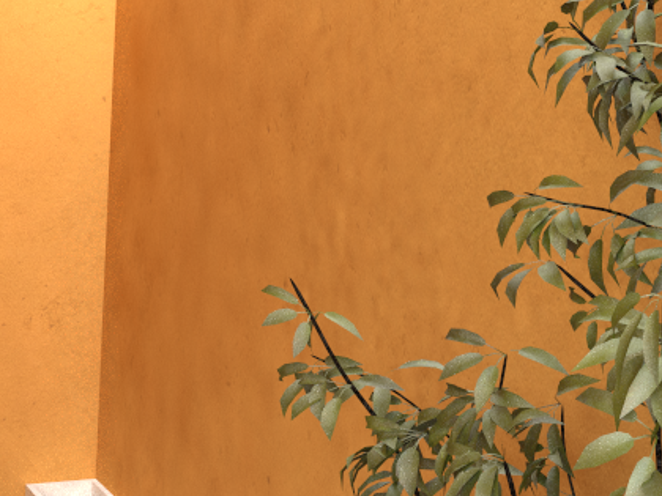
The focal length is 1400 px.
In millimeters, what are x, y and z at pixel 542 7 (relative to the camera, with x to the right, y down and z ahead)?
(389, -442, 2548)

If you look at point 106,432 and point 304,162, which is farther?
point 106,432

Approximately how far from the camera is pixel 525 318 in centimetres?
260

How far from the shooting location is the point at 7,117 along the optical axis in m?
4.68

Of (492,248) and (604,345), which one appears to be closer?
(604,345)

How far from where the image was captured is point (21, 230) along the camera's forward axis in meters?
4.76

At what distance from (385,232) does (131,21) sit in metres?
1.88

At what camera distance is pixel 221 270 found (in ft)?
12.9

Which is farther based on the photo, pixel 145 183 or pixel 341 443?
pixel 145 183

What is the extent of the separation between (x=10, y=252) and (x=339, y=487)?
1.91 m

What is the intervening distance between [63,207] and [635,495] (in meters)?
3.57

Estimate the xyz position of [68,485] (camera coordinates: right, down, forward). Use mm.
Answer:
(-920, 834, 4936)

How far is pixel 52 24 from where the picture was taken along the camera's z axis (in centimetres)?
470

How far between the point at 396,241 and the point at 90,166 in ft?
6.74

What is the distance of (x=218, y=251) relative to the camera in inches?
156

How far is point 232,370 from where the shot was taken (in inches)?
152

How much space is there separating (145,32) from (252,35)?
87cm

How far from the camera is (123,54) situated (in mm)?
4716

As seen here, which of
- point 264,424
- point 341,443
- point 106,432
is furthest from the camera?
point 106,432

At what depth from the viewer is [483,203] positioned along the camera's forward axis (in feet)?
8.96

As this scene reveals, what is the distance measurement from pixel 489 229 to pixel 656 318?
130 cm

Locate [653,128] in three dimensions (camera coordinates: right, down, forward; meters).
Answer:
(0.53, -0.20, 2.27)

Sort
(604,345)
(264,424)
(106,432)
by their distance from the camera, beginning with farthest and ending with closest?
(106,432) → (264,424) → (604,345)
